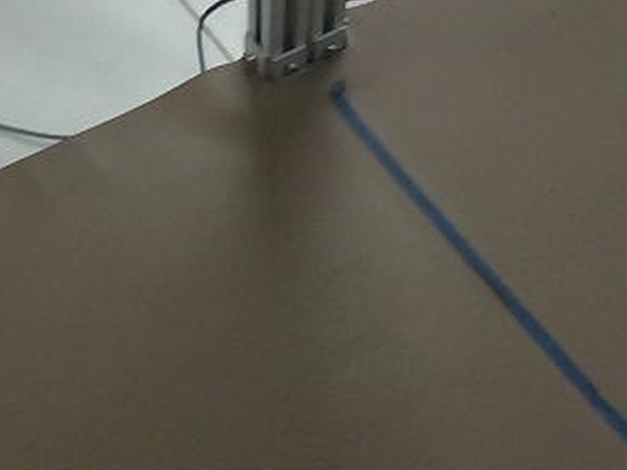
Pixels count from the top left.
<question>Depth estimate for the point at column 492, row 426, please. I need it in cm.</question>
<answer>53.9 cm.</answer>
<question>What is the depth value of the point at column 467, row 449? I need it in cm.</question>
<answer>53.1 cm.</answer>
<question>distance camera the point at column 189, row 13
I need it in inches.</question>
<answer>32.7 in.</answer>
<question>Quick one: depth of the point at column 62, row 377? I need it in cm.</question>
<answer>54.4 cm.</answer>
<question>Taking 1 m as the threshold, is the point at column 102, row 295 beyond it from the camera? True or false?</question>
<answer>False.</answer>
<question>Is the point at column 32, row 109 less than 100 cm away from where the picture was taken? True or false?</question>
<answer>True.</answer>
